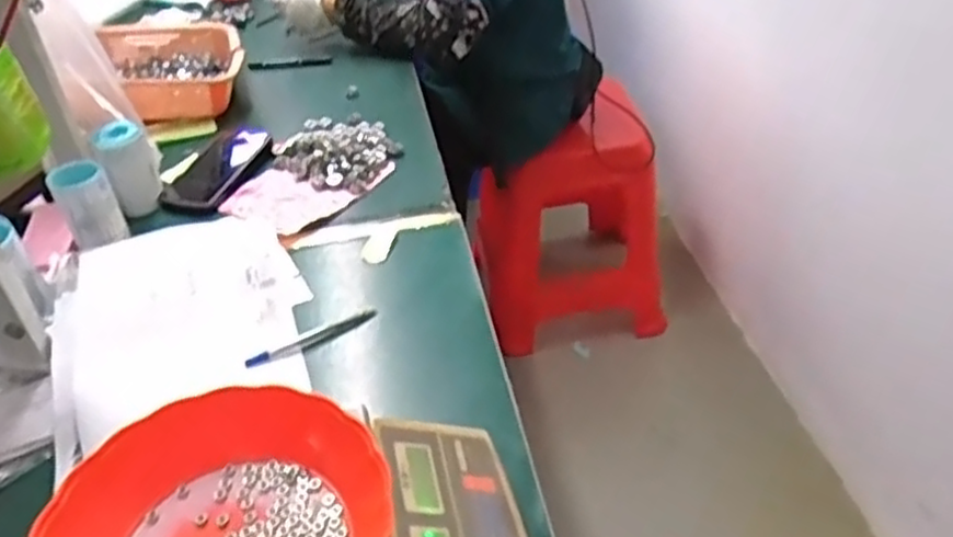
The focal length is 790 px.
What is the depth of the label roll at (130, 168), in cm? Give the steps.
Edge pixels: (108, 122), (156, 210)
Actual size across the view ≈ 12.6 cm
Apparent size = sqrt((156 - 108)^2 + (210 - 122)^2) = 100 px
Depth = focal length * actual size / apparent size = 790 * 12.6 / 100 = 99.5 cm
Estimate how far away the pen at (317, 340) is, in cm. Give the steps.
Edge pixels: (246, 367), (377, 310)
Actual size across the view ≈ 14.4 cm
Apparent size = sqrt((377 - 246)^2 + (367 - 310)^2) = 143 px
Depth = focal length * actual size / apparent size = 790 * 14.4 / 143 = 79.6 cm
